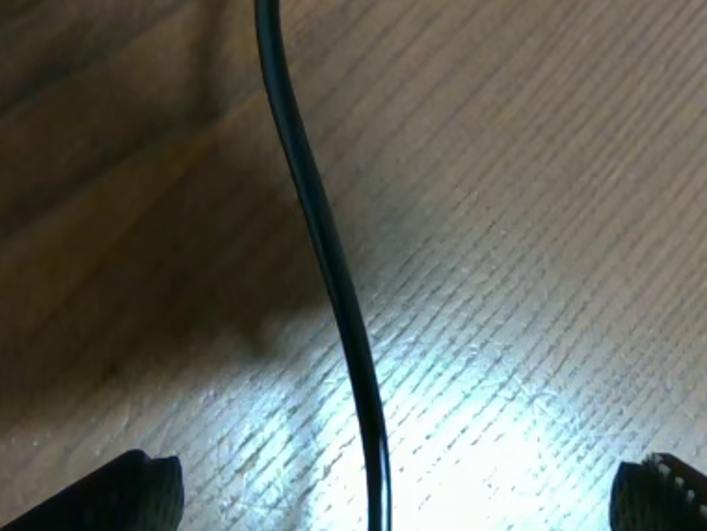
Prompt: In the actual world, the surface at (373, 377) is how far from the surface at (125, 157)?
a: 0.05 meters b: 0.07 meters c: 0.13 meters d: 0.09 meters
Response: b

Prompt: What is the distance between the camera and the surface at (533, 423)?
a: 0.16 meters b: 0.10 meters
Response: a

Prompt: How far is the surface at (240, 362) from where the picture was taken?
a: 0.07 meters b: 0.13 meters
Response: b

